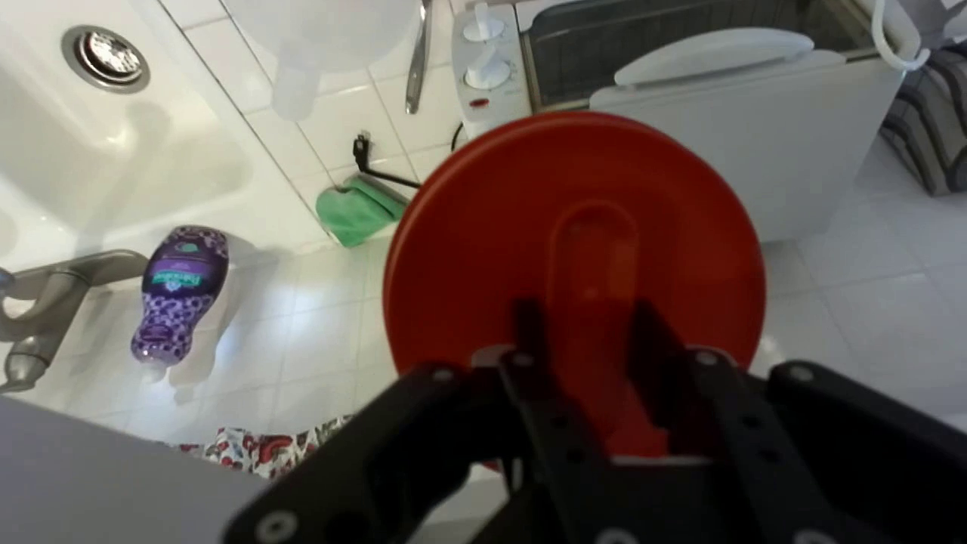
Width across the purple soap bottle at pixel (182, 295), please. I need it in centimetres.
9.8 cm
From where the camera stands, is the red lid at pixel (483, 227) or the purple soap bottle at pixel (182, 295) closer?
the red lid
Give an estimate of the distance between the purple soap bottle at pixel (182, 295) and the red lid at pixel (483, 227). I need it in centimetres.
71.4 cm
